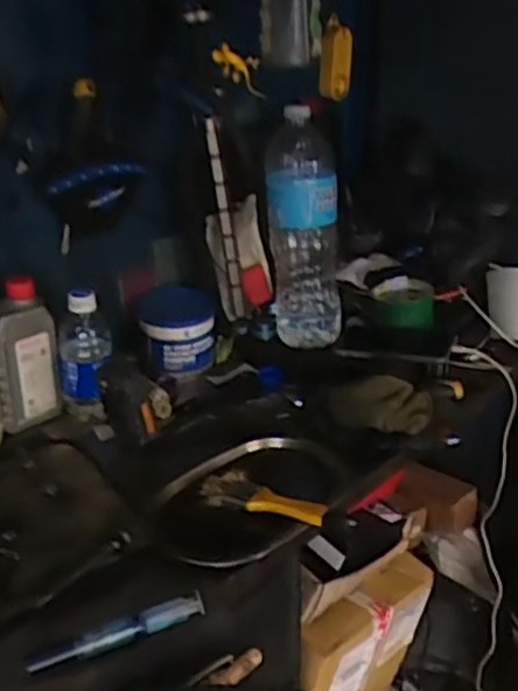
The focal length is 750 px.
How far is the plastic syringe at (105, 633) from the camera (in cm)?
62.1
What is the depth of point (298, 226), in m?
0.942
